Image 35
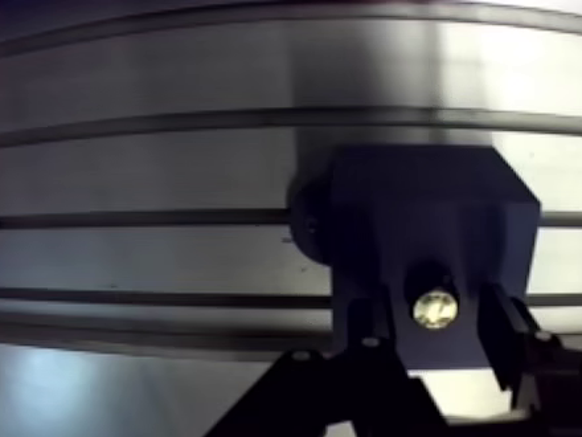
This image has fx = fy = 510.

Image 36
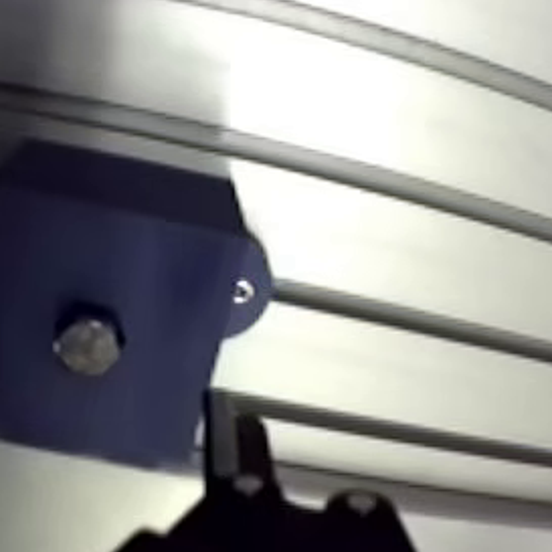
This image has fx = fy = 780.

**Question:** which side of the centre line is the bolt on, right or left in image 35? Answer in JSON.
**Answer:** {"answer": "right"}

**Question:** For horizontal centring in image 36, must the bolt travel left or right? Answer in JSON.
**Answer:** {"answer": "right"}

